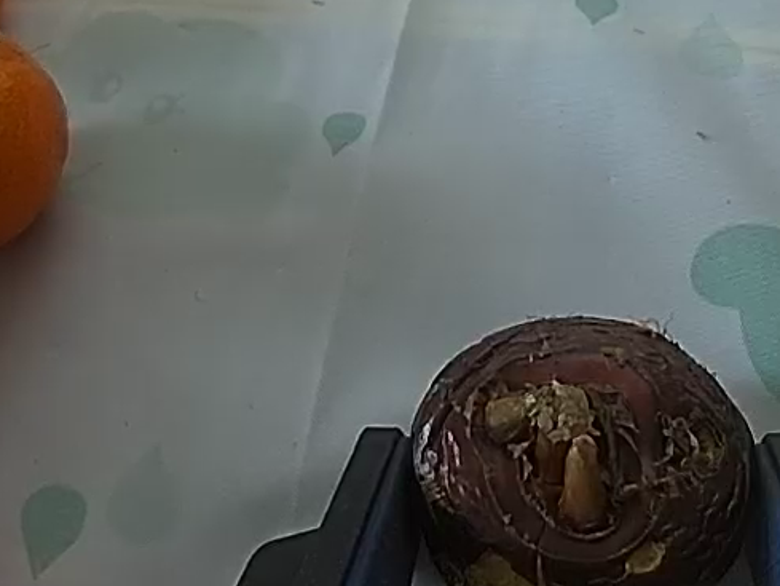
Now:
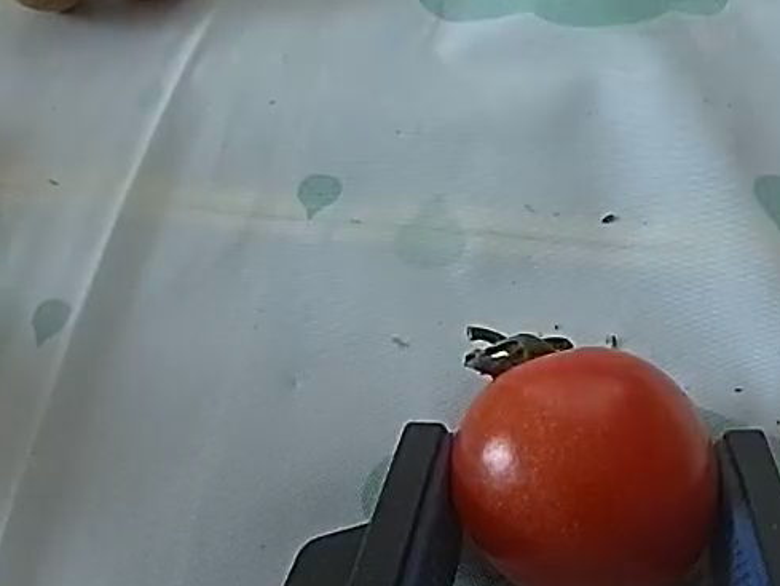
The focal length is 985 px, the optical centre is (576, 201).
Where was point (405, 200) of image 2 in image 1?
[682, 21]
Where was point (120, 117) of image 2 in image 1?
out of view
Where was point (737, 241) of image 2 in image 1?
out of view
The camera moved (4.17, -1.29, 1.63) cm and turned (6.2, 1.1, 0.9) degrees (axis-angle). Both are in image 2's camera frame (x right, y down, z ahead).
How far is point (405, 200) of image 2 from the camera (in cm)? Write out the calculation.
Same point in image 1: (682, 21)
Lens distortion: small
With the camera's turn undone = (682, 21) rotated by (-6.2, -1.1, -0.9) degrees = (660, 128)
Shift in x = 660 - 405 = 255 px
Pixels from centre = 660 - 576 = 84 px
Depth = (focal length · move right - pixels from centre · move ahead) / shift = (985 · 4.17 - 84 · 1.63) / 255 = (4107.45 - 136.92) / 255 = 3970.53 / 255 = 15.6 cm
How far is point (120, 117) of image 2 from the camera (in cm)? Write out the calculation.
Same point in image 1: out of view, so can't triangulate
Estimated depth ≈ 16.6 cm
